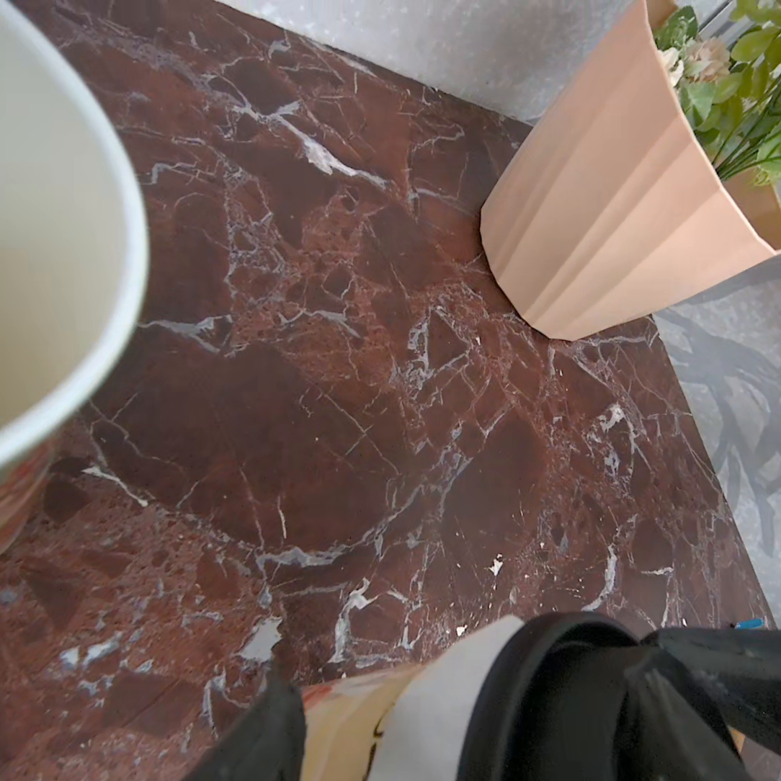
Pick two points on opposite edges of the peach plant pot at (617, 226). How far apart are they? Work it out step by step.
Real size ≈ 17.9 cm
Edges: (484, 248), (693, 135)
Apparent size = √((693 − 484)² + (248 − 135)²) = 238 px
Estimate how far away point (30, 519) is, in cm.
18.8
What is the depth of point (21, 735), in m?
0.170
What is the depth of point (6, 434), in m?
0.063
